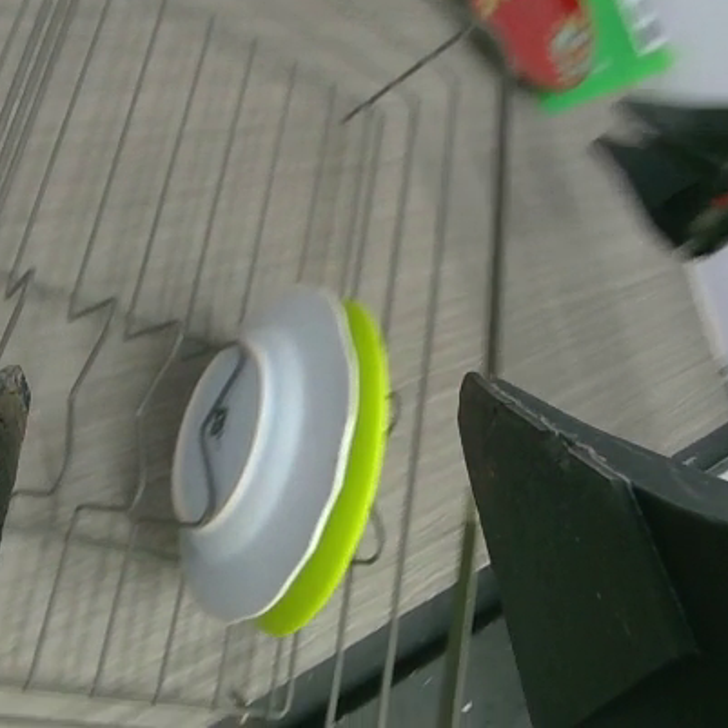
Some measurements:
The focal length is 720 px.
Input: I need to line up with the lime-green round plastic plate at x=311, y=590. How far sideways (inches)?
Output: right: 0.8 in
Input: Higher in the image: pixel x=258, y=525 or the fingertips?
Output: the fingertips
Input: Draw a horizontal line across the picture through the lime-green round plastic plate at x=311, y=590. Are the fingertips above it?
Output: yes
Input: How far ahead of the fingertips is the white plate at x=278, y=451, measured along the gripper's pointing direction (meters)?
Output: 0.047 m
